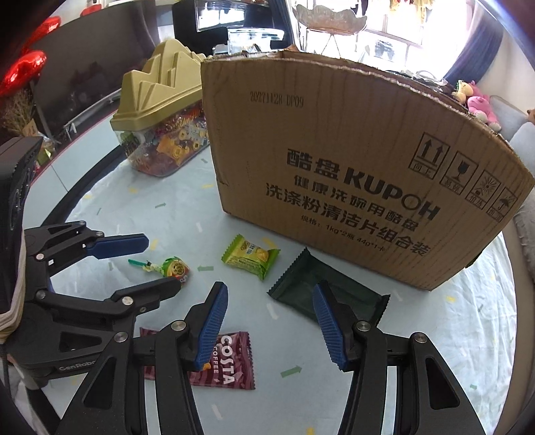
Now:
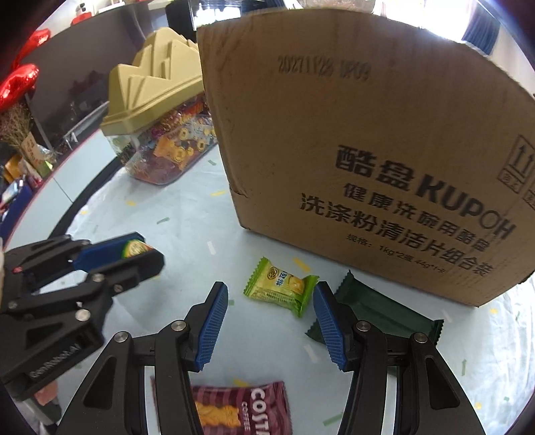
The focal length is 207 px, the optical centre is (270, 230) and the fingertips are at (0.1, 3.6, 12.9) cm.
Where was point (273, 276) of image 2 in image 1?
[245, 247]
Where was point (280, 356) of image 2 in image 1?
[246, 312]
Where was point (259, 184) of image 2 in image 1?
[237, 176]
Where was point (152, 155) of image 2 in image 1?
[155, 151]
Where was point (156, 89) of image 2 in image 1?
[163, 95]
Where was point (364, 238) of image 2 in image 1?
[314, 218]
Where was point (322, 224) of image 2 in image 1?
[282, 207]
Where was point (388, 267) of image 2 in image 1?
[337, 245]
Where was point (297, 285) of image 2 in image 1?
[262, 254]
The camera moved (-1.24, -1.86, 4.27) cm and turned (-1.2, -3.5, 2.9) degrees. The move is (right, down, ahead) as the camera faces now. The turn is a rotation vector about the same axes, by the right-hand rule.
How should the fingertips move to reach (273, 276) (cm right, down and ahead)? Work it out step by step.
Same point in image 1: (245, 247)
Lens distortion: small
With the camera's turn undone = (245, 247) rotated by (1.2, 3.5, -2.9) degrees = (259, 243)
Disparity in y = 243 - 276 = -33 px
Pixels from centre = 243 - 230 = 13 px
Depth = (focal length × move down - pixels from centre × move ahead) / disparity = (207 × (-1.86) - 13 × 4.27) / (-33) = (-385.02 - 55.51) / (-33) = -440.53 / (-33) = 13.3 cm
Right of the camera = (x - centre x) × depth / focal length = (273 - 270) × 13.3 / 207 = 0.2 cm
Down from the camera = (y - centre y) × depth / focal length = (276 - 230) × 13.3 / 207 = 3.0 cm
From the fingertips = (right, down, depth) - fingertips = (0.2, 3.0, 13.3) - (0.1, 3.6, 12.9) = (0.1, -0.6, 0.4) cm
If I closed now, would that point be between the fingertips? maybe
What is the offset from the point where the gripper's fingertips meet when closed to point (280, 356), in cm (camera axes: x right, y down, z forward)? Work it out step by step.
Same point in image 1: (246, 312)
Lens distortion: too large to triangulate
Depth ≈ 11.5 cm
Right of the camera ≈ 0.6 cm
Down from the camera ≈ 8.1 cm
From the fingertips = (right, down, depth) - fingertips = (0.6, 8.1, 11.5) - (0.1, 3.6, 12.9) = (0.5, 4.5, -1.4) cm
If I closed now, would that point be between the fingertips? no
